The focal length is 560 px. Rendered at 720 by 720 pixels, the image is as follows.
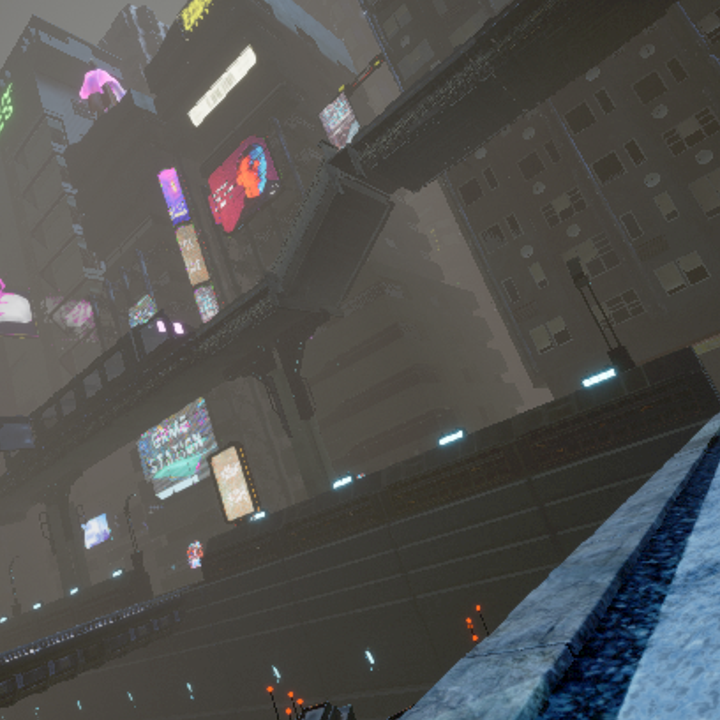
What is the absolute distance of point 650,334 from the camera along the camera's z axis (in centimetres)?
2830

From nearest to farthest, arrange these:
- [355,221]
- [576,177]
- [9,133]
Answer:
[355,221]
[576,177]
[9,133]

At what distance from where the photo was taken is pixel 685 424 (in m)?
17.8

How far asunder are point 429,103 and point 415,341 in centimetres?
1594

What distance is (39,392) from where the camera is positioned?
66.8 metres

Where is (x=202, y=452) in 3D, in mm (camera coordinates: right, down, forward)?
(-12653, 7355, 43501)

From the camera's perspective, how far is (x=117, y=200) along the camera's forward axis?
5113cm

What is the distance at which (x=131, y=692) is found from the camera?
31.3 metres

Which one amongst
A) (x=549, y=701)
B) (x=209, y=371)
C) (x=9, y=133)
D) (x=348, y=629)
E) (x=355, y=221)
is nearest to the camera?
(x=549, y=701)

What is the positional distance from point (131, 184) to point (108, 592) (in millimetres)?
35030

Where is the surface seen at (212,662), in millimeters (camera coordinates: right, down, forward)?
(-7612, 15469, 27907)

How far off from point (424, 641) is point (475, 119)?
2117 cm

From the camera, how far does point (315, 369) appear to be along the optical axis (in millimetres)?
38926

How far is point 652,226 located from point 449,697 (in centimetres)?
2959

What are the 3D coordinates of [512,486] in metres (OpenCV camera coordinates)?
(5.12, 4.35, 19.95)

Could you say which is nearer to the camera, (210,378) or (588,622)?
(588,622)

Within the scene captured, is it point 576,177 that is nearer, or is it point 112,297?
point 576,177

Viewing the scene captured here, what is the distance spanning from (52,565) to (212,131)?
53805mm

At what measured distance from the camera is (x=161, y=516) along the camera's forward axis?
1828 inches

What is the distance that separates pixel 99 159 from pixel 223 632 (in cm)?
4660

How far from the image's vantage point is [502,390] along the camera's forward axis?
147 ft

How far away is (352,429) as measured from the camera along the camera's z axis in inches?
1430

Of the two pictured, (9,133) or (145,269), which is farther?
(9,133)
